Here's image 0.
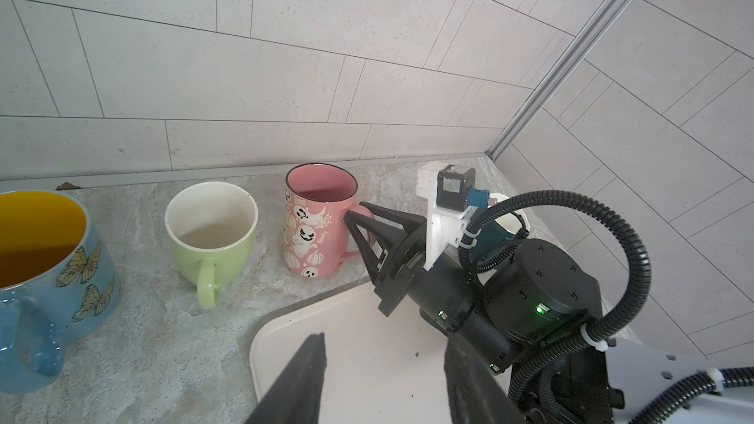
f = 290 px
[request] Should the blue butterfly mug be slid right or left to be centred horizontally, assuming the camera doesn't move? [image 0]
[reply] right
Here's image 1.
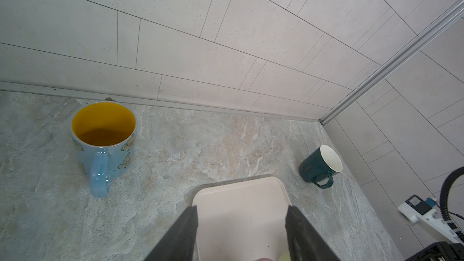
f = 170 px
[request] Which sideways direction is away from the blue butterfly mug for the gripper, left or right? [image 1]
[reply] right
